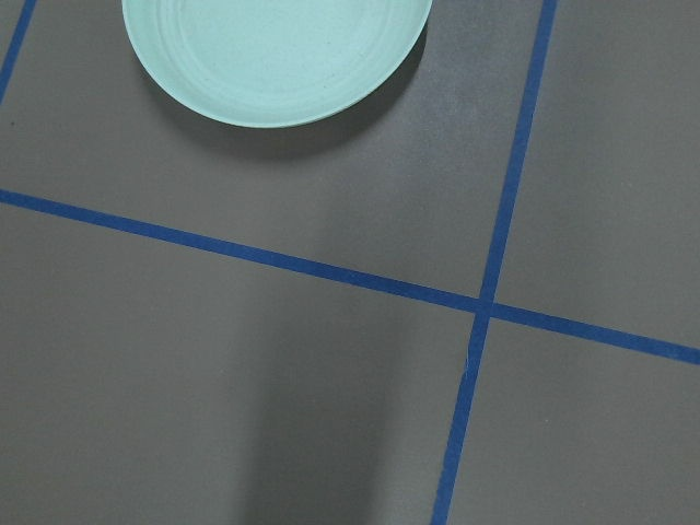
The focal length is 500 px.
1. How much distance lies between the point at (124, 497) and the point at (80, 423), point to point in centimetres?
6.0
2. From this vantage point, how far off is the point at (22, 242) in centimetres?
38.1
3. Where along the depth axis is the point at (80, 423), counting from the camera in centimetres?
36.0
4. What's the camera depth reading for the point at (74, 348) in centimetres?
36.7
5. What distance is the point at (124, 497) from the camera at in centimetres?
35.0
